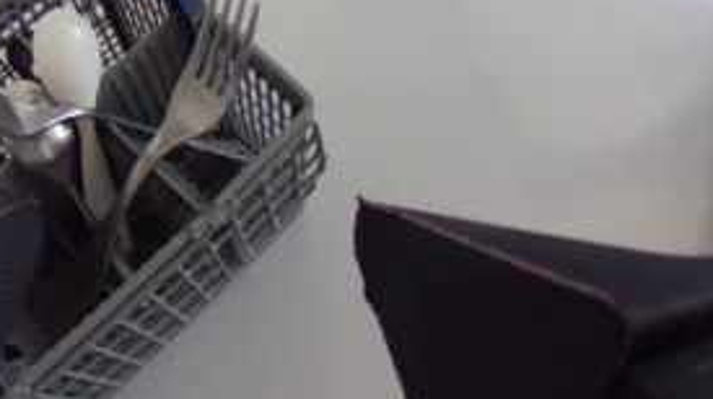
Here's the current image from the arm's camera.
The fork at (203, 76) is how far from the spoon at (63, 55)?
0.055 m
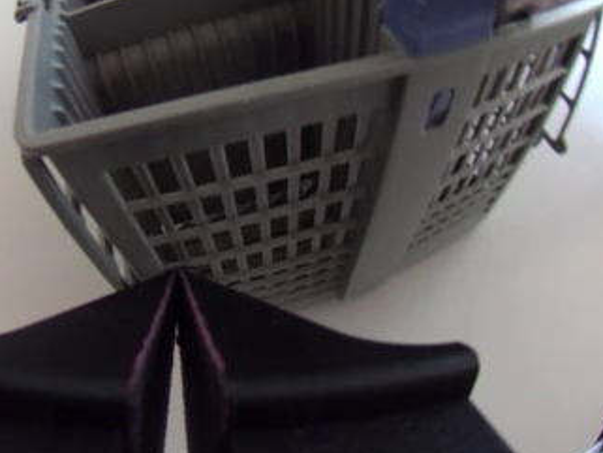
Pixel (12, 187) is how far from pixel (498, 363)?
0.253 m
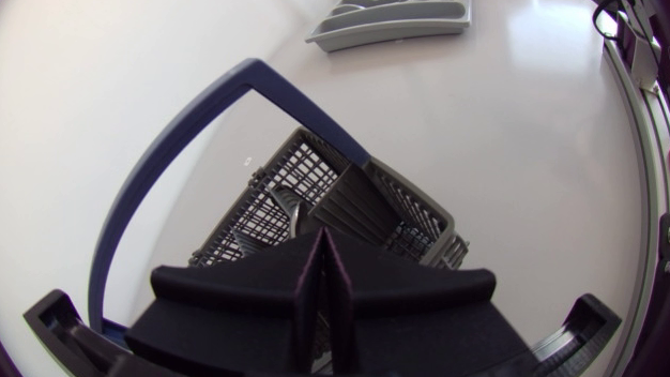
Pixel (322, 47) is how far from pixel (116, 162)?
0.603 m
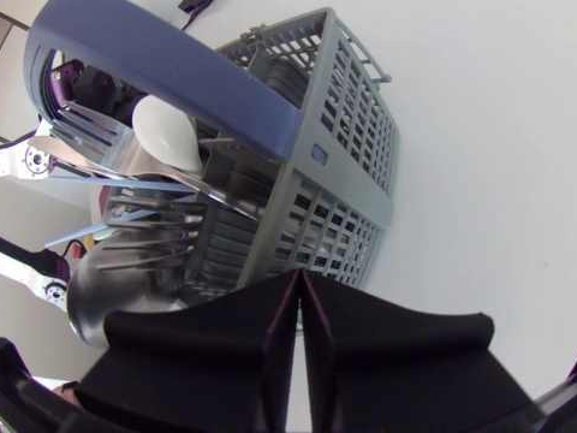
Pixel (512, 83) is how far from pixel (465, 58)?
0.050 m
